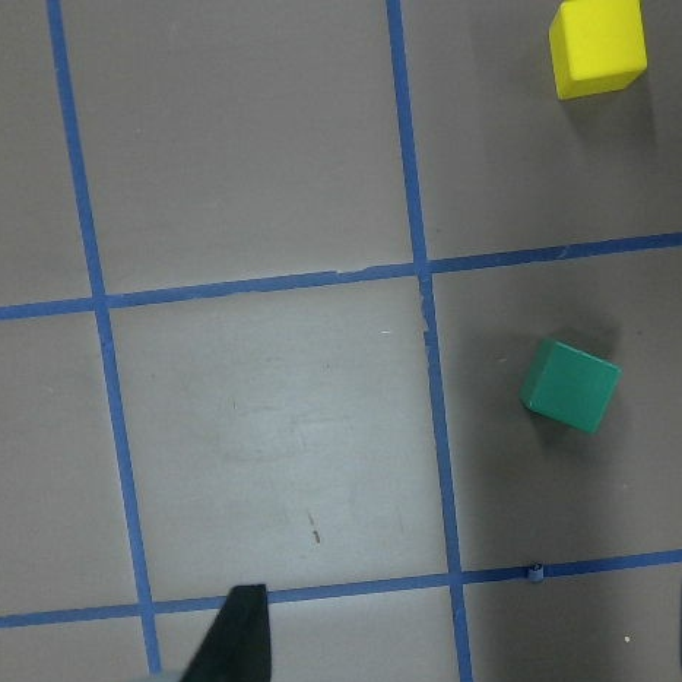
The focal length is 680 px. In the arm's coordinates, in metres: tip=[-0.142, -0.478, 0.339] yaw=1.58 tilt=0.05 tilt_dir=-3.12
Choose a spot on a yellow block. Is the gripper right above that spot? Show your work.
Yellow block: at (596, 35)
Where the gripper would land: (438, 401)
Gap right in the picture ≈ 0.104 m
Gap up in the picture ≈ 0.239 m
Picture right, in the arm's axes = (cos(yaw), sin(yaw)) = (cos(1.58), sin(1.58)) = (-0.009, 1.000)
Picture up, in the arm's axes = (-sin(yaw), cos(yaw)) = (-1.000, -0.009)
Move = gap right × picture right + gap up × picture up = 0.104 × (-0.009, 1.000) + 0.239 × (-1.000, -0.009) = (-0.240, 0.102) m
Goal = tip + move = (-0.142, -0.478) + (-0.240, 0.102) = (-0.382, -0.376) m
Length of the move = √((-0.240)² + 0.102²) = 0.261 m
Lined up (within 0.02 m)? 0.261 ≥ 0.02, so no
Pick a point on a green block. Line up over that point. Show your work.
Green block: at (570, 386)
Where the gripper would land: (438, 401)
Gap right in the picture ≈ 0.087 m
Gap up in the picture ≈ 0.015 m
Picture right, in the arm's axes = (cos(yaw), sin(yaw)) = (cos(1.58), sin(1.58)) = (-0.009, 1.000)
Picture up, in the arm's axes = (-sin(yaw), cos(yaw)) = (-1.000, -0.009)
Move = gap right × picture right + gap up × picture up = 0.087 × (-0.009, 1.000) + 0.015 × (-1.000, -0.009) = (-0.016, 0.087) m
Goal = tip + move = (-0.142, -0.478) + (-0.016, 0.087) = (-0.158, -0.391) m
Length of the move = √((-0.016)² + 0.087²) = 0.088 m
Lined up to begin with (within 0.02 m)? 0.088 ≥ 0.02, so no
